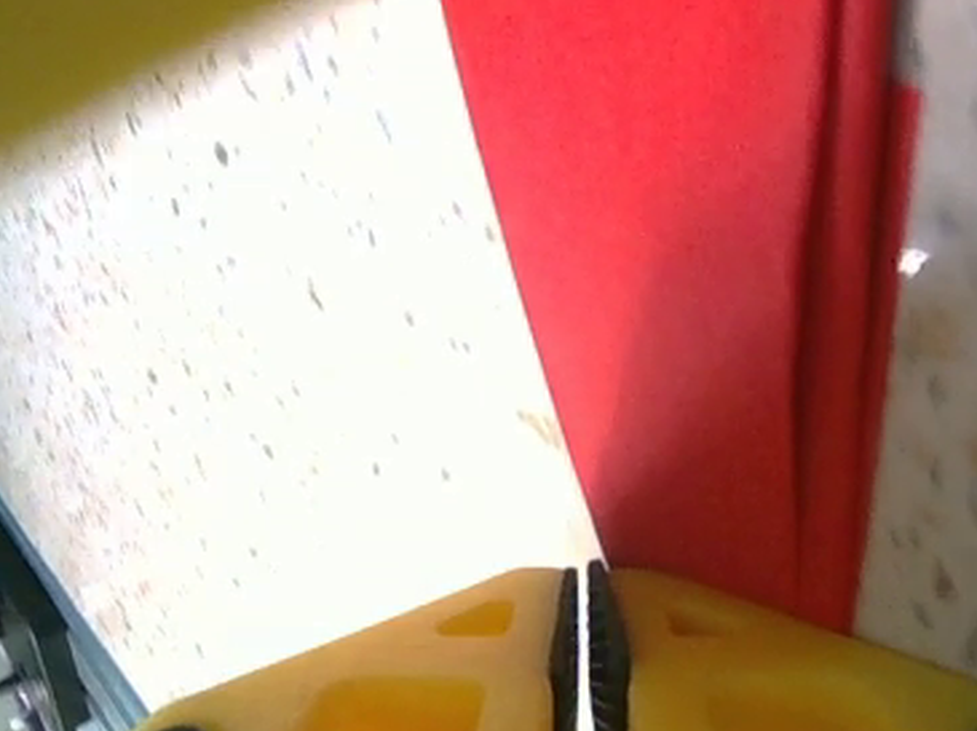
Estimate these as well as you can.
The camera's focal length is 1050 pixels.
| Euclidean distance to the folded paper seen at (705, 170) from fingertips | 1.8 in |
